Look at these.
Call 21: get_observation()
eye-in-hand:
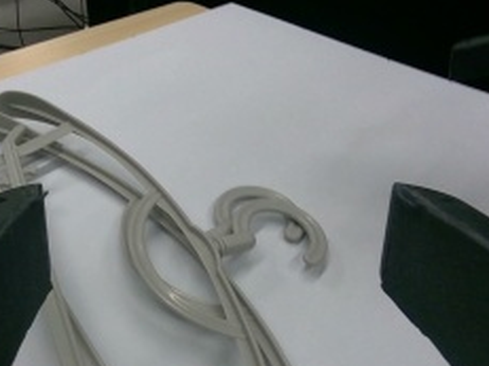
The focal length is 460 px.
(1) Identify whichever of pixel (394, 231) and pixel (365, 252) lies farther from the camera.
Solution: pixel (365, 252)
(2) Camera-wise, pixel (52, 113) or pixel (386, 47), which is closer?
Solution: pixel (52, 113)
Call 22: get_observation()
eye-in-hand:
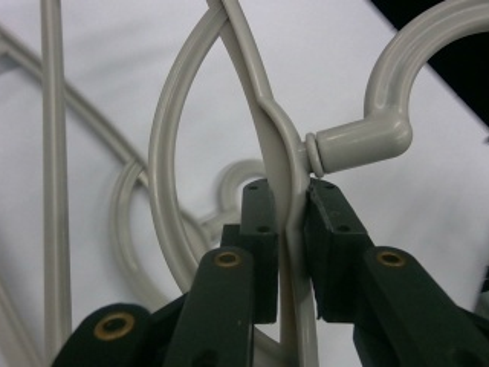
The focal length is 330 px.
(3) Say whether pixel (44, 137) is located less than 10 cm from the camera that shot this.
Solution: no
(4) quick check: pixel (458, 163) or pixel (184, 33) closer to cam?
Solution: pixel (184, 33)
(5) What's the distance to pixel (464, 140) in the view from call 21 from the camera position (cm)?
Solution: approx. 47.5 cm
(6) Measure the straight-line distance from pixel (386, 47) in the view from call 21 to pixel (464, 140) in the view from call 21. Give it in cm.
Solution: approx. 58.0 cm
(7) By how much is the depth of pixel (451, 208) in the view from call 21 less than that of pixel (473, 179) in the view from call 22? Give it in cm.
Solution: 28.6 cm
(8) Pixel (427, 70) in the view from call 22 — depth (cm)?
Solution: approx. 43.8 cm
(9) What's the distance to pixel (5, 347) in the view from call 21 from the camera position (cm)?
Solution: approx. 7.3 cm
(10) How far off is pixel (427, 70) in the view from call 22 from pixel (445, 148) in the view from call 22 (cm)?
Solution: approx. 12.7 cm
